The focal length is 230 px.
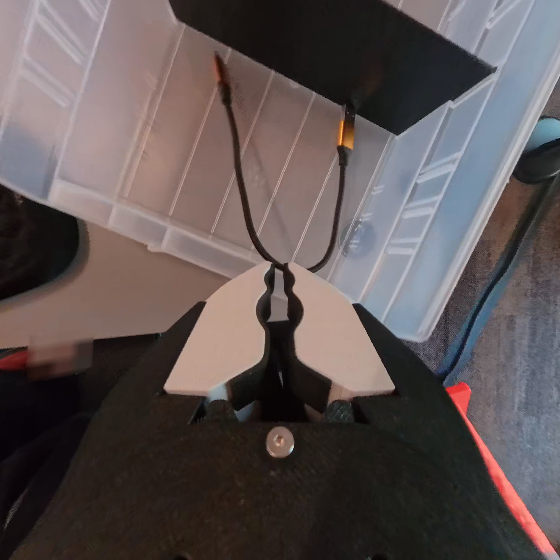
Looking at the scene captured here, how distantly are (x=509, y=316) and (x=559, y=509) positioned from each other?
1042 millimetres

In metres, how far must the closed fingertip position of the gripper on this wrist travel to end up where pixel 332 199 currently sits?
0.087

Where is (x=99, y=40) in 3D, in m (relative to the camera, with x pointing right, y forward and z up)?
(-0.097, 0.126, 0.128)

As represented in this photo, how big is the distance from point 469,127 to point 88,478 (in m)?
0.194

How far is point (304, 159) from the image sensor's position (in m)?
0.187

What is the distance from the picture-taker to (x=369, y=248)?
16.9 centimetres

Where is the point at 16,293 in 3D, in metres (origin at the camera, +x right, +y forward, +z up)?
(-0.200, 0.178, -0.011)

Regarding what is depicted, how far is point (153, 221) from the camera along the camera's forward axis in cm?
14.1

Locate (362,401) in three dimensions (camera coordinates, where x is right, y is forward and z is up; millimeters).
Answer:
(22, 62, -32)

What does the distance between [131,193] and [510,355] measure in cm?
147.5

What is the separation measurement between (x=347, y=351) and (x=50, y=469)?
0.305 metres

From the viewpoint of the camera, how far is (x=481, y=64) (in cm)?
11.5

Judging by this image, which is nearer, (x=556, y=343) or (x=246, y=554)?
(x=246, y=554)

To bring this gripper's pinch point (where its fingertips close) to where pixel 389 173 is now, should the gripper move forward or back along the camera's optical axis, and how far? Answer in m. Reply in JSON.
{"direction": "forward", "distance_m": 0.035}

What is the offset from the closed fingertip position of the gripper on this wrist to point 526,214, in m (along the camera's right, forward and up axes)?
(1.021, 0.827, 0.262)

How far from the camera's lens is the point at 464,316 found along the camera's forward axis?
100.3 cm

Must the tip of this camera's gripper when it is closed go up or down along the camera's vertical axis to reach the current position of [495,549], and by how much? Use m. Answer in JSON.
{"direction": "down", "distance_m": 0.051}

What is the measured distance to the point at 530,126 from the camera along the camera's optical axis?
0.307 feet

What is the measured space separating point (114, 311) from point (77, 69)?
0.154 metres

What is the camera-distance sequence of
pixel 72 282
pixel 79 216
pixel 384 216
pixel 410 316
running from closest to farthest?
pixel 410 316 < pixel 79 216 < pixel 384 216 < pixel 72 282

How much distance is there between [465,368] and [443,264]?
49.16 inches

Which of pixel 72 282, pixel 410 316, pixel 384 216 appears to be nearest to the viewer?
pixel 410 316

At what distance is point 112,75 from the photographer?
14.0 centimetres

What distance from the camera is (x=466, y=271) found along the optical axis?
979 mm

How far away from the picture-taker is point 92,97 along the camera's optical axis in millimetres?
134

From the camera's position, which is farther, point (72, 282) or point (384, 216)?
point (72, 282)

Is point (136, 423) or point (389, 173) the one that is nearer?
point (136, 423)
